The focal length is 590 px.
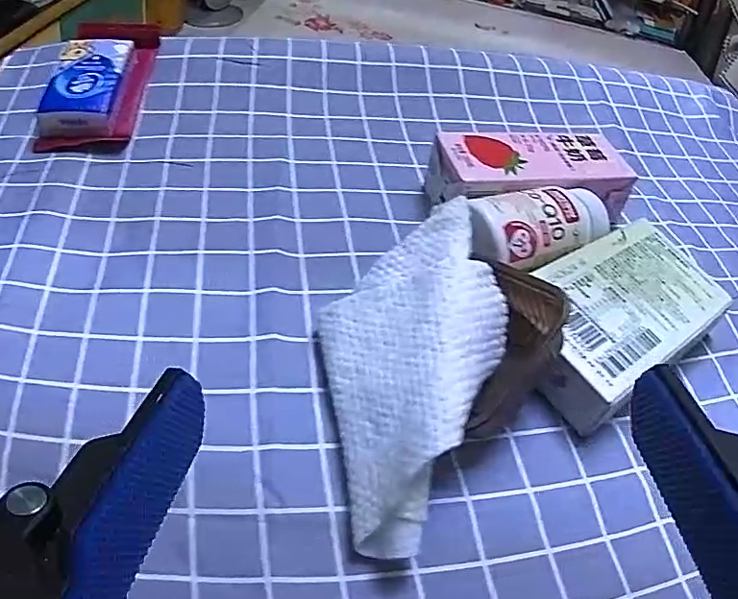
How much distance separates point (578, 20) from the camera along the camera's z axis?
2155 millimetres

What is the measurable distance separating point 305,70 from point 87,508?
15.24 inches

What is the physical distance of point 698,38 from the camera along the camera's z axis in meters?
2.089

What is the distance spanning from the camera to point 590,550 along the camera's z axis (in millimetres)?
206

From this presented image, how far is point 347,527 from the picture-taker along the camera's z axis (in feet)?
0.680

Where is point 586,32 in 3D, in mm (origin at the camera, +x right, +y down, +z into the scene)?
(881, -1072, 2108)

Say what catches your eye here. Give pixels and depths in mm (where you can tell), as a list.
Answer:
- checked tablecloth (224, 262): 290 mm
- blue tissue pack (85, 84): 332 mm
- white towel (416, 348): 213 mm
- green-white box (637, 310): 255 mm
- pink strawberry milk carton (527, 161): 317 mm
- brown basket (527, 348)

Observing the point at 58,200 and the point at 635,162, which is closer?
the point at 58,200

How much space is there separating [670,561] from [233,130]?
1.130ft

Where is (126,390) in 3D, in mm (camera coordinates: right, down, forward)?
(-101, 40, 232)

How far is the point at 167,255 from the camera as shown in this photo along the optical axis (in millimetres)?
287

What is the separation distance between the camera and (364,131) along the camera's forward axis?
0.386m

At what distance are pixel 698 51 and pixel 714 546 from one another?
2659mm

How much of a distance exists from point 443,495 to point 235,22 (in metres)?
2.271

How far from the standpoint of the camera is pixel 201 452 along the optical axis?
0.220 meters

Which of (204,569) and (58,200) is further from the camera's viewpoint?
(58,200)

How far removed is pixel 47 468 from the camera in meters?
0.201

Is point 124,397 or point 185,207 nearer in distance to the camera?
point 124,397
